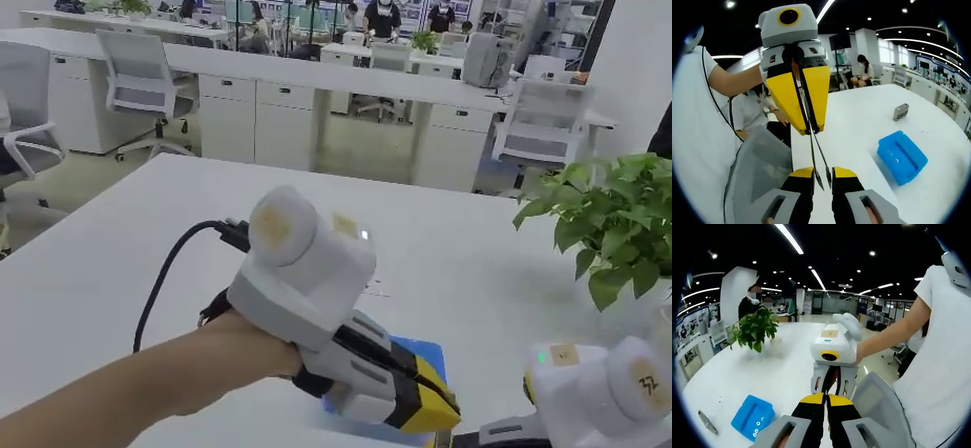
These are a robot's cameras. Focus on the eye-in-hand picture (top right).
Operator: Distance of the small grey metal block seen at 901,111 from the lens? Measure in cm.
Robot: ~37 cm.
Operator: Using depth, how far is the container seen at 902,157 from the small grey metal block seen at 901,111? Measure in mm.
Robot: ~237 mm.
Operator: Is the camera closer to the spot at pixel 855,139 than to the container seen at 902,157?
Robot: No.
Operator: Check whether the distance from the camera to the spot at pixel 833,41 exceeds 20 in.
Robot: Yes.
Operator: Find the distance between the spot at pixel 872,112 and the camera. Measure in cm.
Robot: ~49 cm.
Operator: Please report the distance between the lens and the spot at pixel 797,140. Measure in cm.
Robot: ~40 cm.
